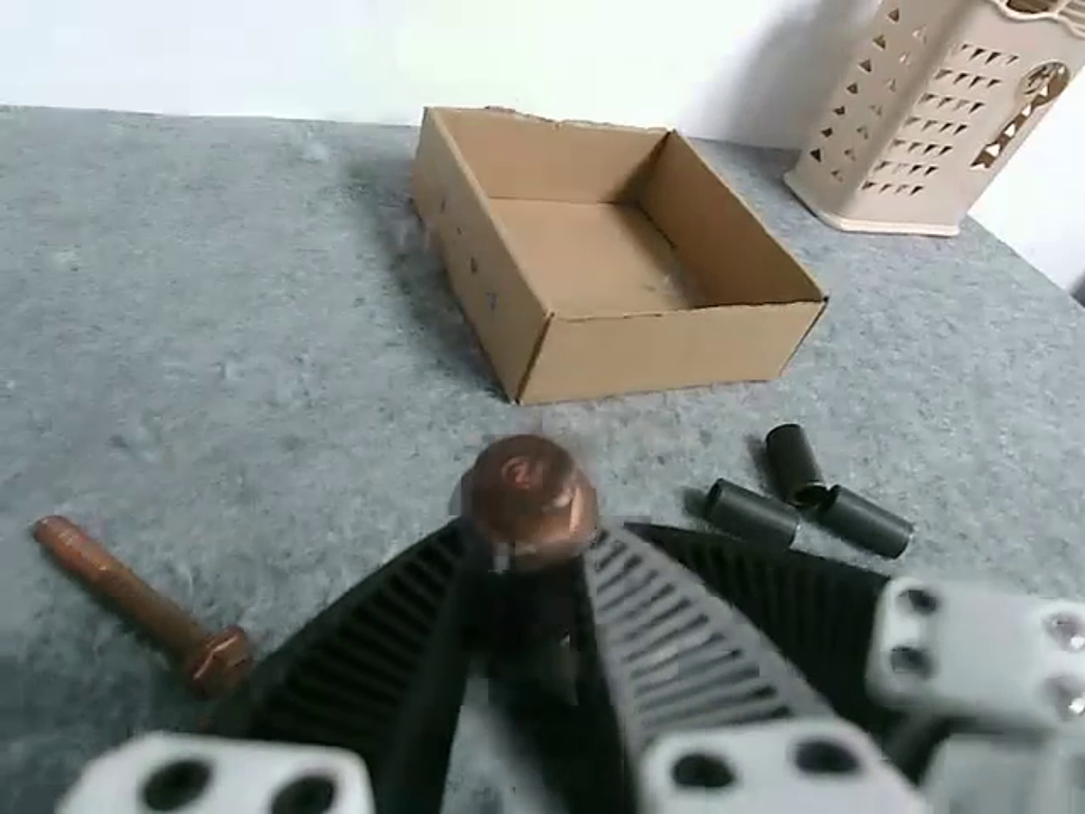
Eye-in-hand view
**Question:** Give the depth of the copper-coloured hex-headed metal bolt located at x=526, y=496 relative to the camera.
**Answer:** Approx. 10.3 cm.

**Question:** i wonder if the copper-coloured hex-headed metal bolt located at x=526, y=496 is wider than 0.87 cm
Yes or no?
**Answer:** Yes.

